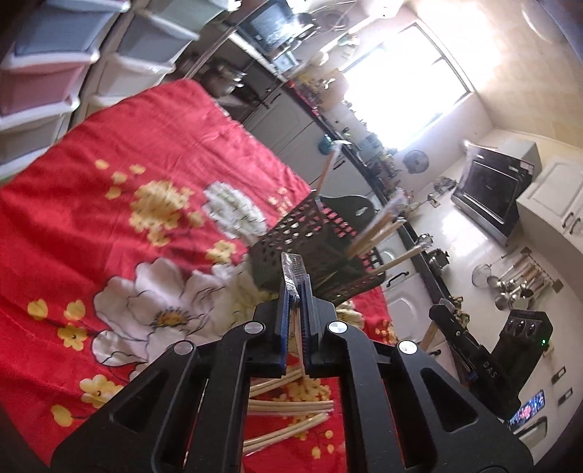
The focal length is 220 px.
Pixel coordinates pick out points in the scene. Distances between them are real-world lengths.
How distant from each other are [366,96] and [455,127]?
1.18 meters

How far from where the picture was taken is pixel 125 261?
0.14 metres

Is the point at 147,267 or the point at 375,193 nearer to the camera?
the point at 147,267

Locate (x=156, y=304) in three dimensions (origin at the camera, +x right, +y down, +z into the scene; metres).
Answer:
(-0.108, 0.058, 0.151)

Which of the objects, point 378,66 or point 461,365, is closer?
point 461,365

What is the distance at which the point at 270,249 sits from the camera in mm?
278

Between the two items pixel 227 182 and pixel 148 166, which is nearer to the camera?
pixel 148 166

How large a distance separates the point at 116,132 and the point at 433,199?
2.52m

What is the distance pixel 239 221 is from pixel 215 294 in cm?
12.7

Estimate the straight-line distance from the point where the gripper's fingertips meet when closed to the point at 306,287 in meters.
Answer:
0.03

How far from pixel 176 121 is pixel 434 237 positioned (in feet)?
6.53

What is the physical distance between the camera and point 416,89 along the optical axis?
1930 millimetres

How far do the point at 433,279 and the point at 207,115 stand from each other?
940 millimetres

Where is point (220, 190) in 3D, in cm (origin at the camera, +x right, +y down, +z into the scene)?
(-10.4, -6.2, 31.7)

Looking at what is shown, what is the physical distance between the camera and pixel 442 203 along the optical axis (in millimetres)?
1849

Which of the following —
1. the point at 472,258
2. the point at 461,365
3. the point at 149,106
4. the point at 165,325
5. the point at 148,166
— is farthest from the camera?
the point at 472,258

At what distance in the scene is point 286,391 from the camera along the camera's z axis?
0.20m

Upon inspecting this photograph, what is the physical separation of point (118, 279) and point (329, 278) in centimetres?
24.9

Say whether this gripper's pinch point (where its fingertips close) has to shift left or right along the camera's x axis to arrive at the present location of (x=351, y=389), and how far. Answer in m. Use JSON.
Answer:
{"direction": "right", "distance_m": 0.016}

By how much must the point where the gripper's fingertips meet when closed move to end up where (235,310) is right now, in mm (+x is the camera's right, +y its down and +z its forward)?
(-57, 47, 90)

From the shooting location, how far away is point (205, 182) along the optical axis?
303 mm

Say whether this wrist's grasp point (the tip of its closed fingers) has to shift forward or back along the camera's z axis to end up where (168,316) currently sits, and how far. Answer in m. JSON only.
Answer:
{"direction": "forward", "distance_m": 0.026}

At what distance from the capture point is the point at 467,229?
4.562 ft

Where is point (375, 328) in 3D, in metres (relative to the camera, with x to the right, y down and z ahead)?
(0.191, 0.217, 0.451)

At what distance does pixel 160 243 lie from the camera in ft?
0.66

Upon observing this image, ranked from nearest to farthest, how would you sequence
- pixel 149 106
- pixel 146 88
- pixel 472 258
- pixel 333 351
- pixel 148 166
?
pixel 333 351
pixel 148 166
pixel 149 106
pixel 146 88
pixel 472 258

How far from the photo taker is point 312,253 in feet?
0.78
